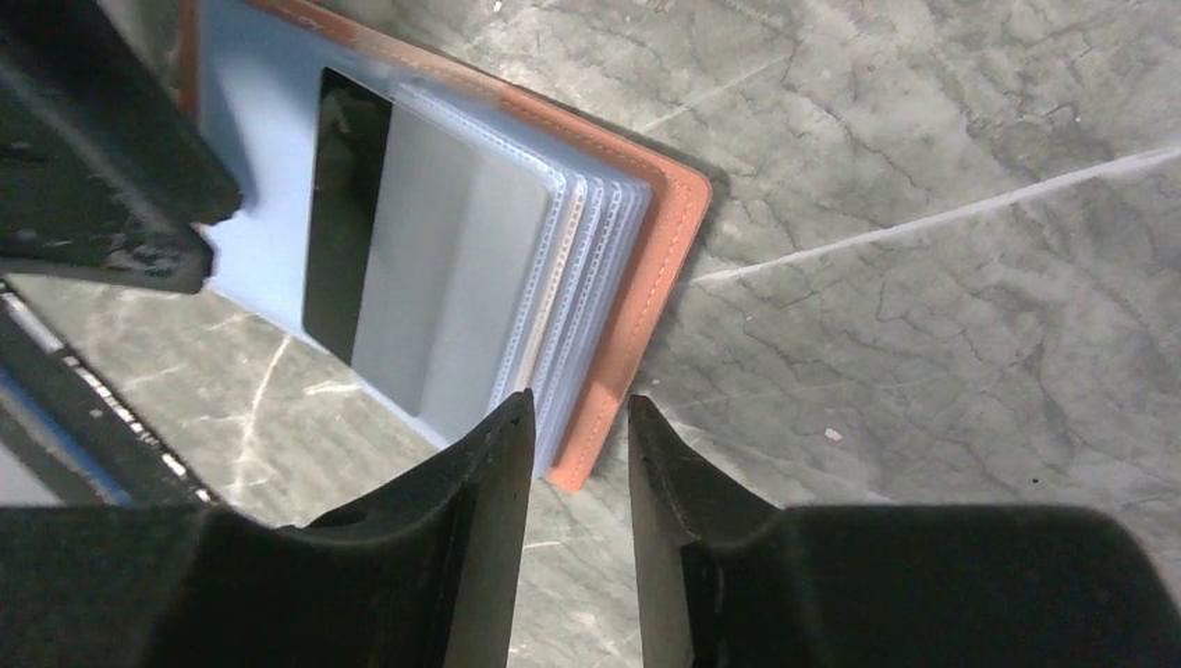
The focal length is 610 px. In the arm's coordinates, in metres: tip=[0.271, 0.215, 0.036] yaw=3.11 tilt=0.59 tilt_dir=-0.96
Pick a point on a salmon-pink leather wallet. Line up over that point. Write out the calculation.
Salmon-pink leather wallet: at (457, 237)
Going straight down, the gripper lands at: (608, 371)
Offset right in the picture ≈ -0.033 m
Offset up in the picture ≈ 0.038 m
Picture right, in the arm's axes = (cos(yaw), sin(yaw)) = (cos(3.11), sin(3.11)) = (-1.000, 0.032)
Picture up, in the arm's axes = (-sin(yaw), cos(yaw)) = (-0.032, -1.000)
Move = offset right * picture right + offset up * picture up = -0.033 * (-1.000, 0.032) + 0.038 * (-0.032, -1.000) = (0.032, -0.039) m
New position = tip + move = (0.271, 0.215) + (0.032, -0.039) = (0.303, 0.176) m
Distance to move = sqrt(0.032^2 + (-0.039)^2) = 0.050 m
Already lined up (within 0.02 m)? 0.050 >= 0.02, so no
